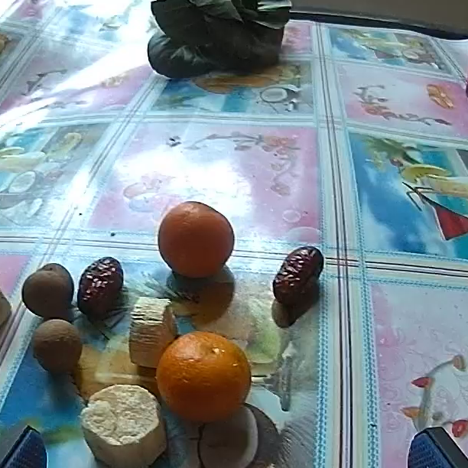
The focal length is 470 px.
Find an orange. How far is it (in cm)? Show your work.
Pixel: (204, 379)
Edge pixels: (161, 356), (245, 397)
Size in pixels = √((245 - 161)² + (397 - 356)²) = 93 px
Real size ≈ 3.3 cm
Distance = focal length × real size / size in pixels = 470 × 3.3 / 93 = 16.7 cm
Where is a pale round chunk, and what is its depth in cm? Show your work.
Pixel: (123, 427)
Edge pixels: (84, 438), (161, 418)
Size in pixels = √((161 - 84)² + (438 - 418)²) = 80 px
Real size ≈ 2.8 cm
Distance = focal length × real size / size in pixels = 470 × 2.8 / 80 = 16.4 cm
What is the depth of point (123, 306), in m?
0.215
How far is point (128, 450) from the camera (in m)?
0.153
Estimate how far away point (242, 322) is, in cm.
20.6
